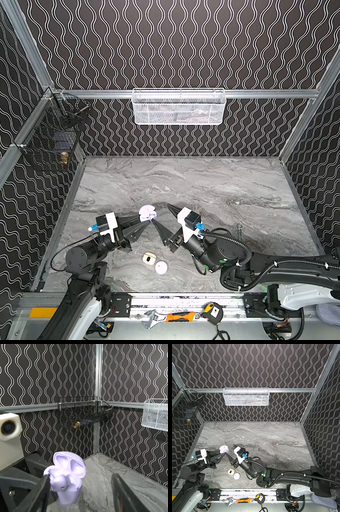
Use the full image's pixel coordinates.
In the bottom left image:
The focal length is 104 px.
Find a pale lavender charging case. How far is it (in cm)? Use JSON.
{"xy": [69, 492], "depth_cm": 10.7}
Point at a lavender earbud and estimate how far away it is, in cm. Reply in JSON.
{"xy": [60, 482], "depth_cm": 10.7}
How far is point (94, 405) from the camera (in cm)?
82.0
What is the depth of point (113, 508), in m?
0.44
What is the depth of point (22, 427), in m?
0.53
